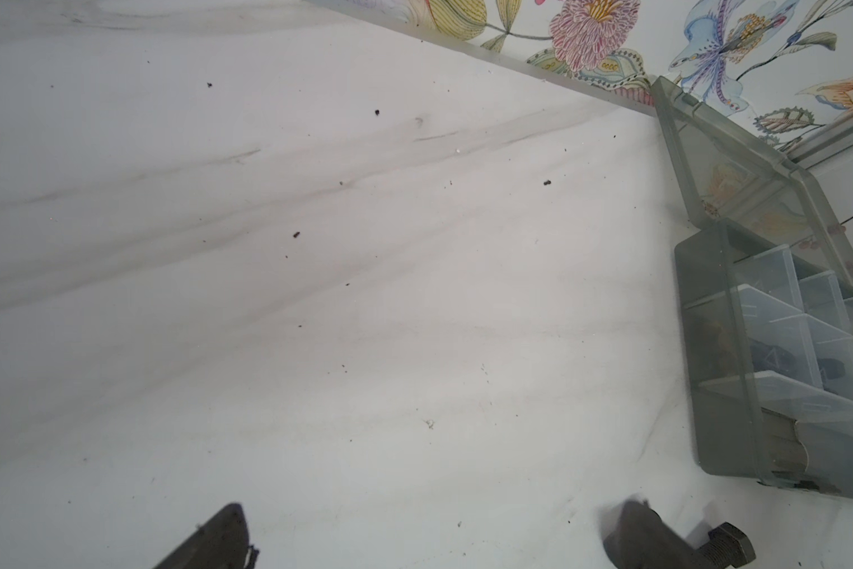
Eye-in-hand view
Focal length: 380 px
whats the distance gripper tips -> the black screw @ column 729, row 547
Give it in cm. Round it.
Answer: About 27 cm
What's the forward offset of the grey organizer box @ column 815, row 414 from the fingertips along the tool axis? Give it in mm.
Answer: About 189 mm
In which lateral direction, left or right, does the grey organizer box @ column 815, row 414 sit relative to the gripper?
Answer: Right
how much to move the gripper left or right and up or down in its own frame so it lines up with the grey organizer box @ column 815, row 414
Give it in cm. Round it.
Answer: Right by 33 cm and down by 13 cm
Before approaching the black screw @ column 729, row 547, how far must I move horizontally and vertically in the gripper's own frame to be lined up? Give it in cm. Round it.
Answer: Right by 20 cm and down by 16 cm
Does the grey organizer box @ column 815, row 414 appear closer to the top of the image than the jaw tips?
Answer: Yes
